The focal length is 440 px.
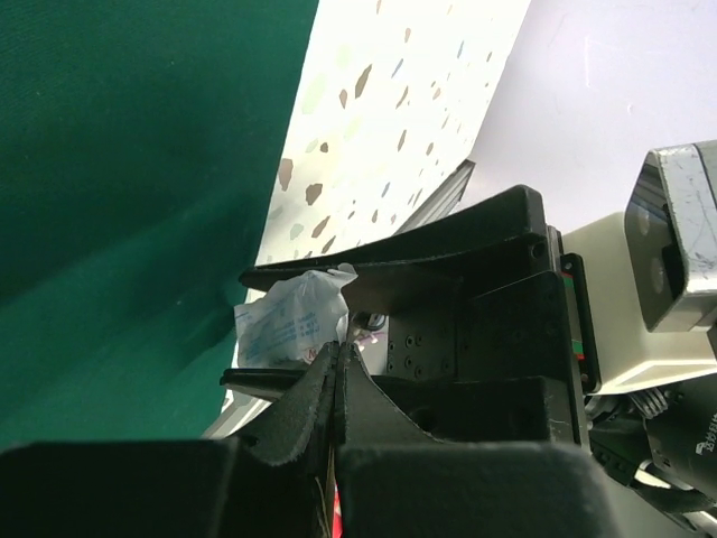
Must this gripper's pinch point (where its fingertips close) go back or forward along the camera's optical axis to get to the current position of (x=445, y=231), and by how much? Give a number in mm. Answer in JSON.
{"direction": "forward", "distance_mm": 20}

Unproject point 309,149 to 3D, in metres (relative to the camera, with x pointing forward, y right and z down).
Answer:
(0.232, -0.030, -0.065)

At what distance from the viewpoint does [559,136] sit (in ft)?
2.05

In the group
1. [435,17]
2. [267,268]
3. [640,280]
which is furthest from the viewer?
[435,17]

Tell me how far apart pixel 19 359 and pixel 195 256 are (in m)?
0.07

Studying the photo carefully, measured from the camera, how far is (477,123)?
2.000 feet

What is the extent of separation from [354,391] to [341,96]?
0.18 metres

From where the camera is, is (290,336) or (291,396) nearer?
(291,396)

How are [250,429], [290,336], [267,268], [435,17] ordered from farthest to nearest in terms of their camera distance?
[435,17], [267,268], [290,336], [250,429]

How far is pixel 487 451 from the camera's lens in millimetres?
33

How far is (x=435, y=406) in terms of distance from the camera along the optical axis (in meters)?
0.14

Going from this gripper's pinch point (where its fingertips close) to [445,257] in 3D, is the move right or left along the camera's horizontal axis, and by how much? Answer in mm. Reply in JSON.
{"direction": "right", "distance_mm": 38}

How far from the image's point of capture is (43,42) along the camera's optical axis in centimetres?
9.7

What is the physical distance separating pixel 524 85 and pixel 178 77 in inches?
23.24

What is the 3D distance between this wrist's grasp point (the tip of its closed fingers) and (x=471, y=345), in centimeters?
5.4

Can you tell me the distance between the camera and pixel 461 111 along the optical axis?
0.49 m

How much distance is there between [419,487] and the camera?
31 mm

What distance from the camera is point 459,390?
14.1 cm

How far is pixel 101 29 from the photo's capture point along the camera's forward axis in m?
0.11

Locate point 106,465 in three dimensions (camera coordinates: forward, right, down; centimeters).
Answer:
(3.2, -1.9, 1.4)

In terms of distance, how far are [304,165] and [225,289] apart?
0.08 metres

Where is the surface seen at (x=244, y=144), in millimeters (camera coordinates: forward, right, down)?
(177, -49, -52)

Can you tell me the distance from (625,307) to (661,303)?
0.82 inches

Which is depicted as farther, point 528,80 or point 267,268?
point 528,80

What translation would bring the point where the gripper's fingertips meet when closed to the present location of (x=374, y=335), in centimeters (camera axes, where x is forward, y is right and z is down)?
(43.5, 2.0, 5.9)

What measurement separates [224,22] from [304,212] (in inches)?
5.22

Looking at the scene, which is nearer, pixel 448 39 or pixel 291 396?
pixel 291 396
